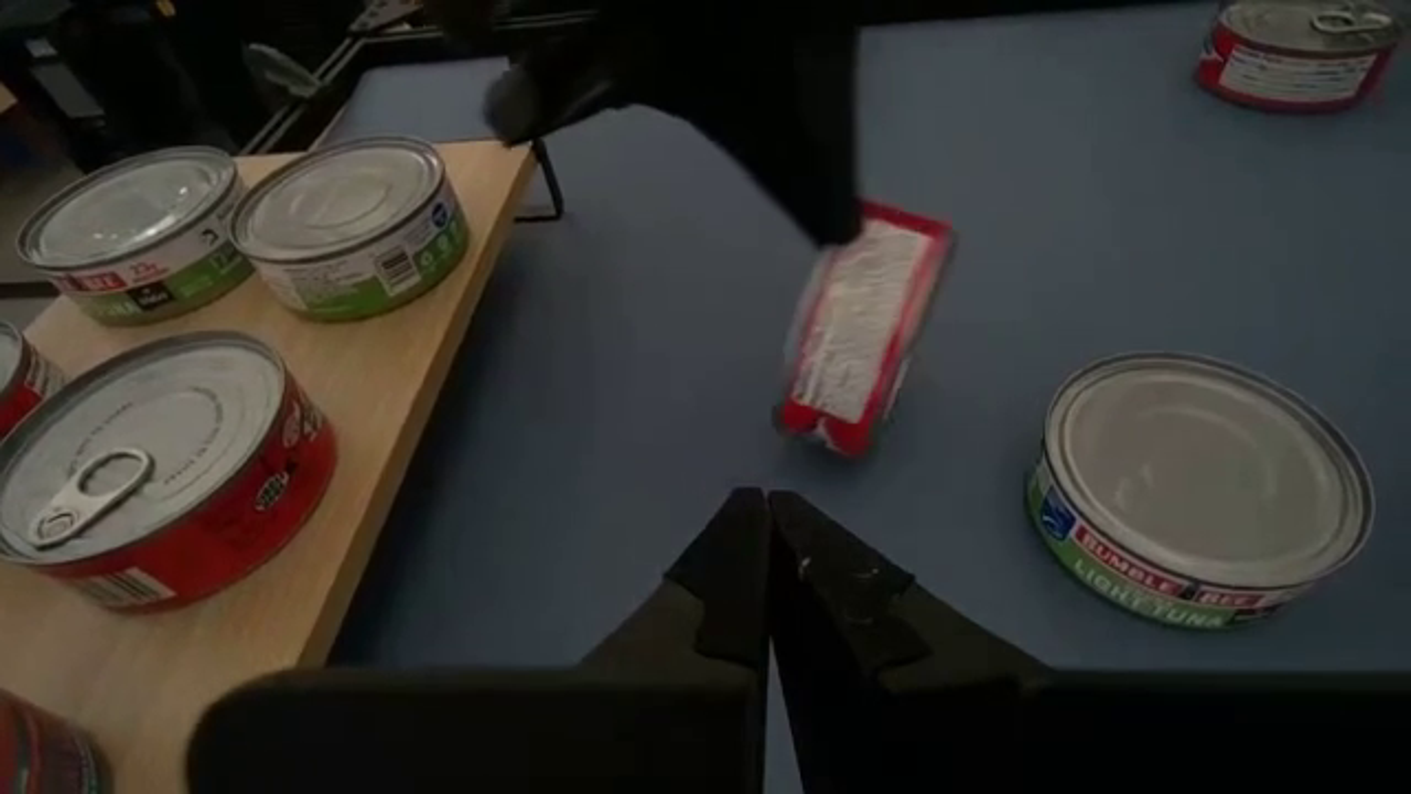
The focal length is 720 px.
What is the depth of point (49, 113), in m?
1.96
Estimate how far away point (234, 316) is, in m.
0.29
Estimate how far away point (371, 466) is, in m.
0.23
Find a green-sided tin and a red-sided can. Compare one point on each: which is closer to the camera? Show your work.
Green-sided tin: pixel (349, 230), depth ≈ 26.7 cm
Red-sided can: pixel (869, 290), depth ≈ 21.6 cm
Comparison: 21.6 < 26.7
Closer: red-sided can
